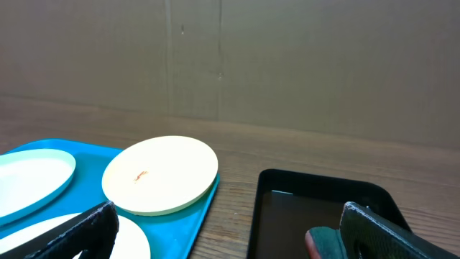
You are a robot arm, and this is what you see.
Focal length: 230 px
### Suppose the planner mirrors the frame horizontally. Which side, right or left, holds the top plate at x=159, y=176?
right

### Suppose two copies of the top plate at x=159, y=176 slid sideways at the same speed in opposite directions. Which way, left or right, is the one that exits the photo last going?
right

